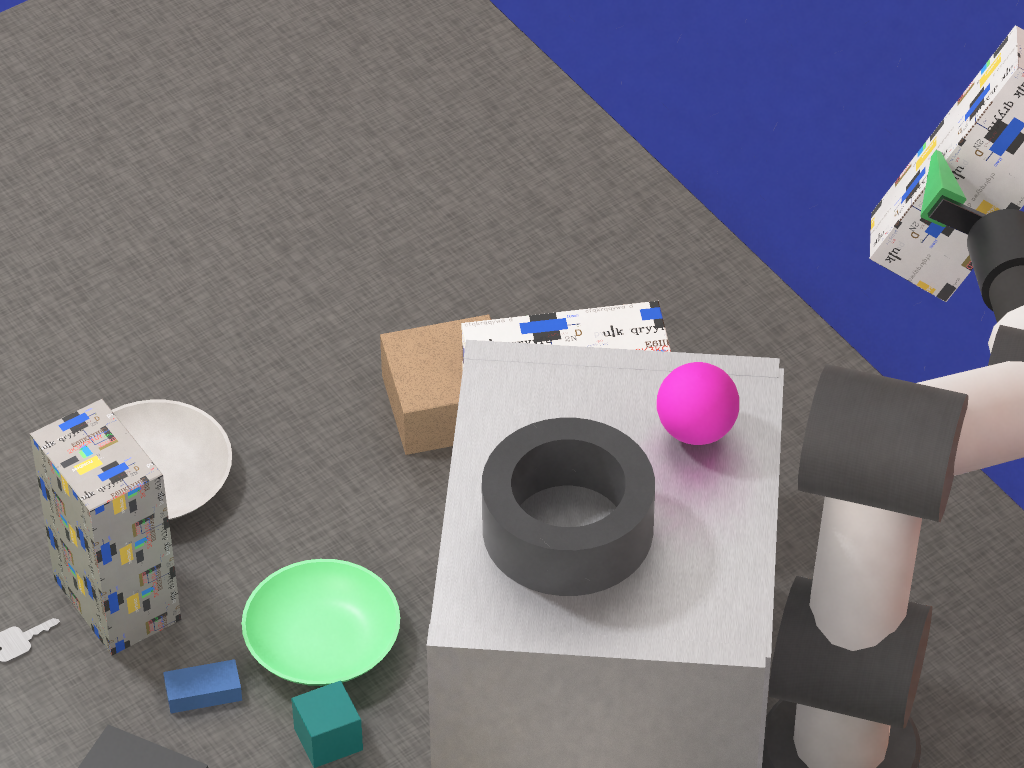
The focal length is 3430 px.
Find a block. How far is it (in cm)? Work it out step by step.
Pixel: (202, 686)
Edge pixels: (166, 692), (238, 680)
Size in the image = sqrt((238 - 166)^2 + (692 - 680)^2) = 73 px
True size: about 5.5 cm
Distance = focal length * true size / size in the image = 3430 * 5.5 / 73 = 258.4 cm
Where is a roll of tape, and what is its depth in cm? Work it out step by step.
Pixel: (568, 548)
Edge pixels: (568, 418), (568, 595)
Size in the image = 595 - 418 = 177 px
True size: about 12.3 cm
Distance = focal length * true size / size in the image = 3430 * 12.3 / 177 = 238.4 cm
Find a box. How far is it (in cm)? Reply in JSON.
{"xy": [107, 526], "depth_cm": 251.6}
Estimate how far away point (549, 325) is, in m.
2.575
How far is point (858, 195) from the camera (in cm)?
412.9
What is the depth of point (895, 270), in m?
2.709
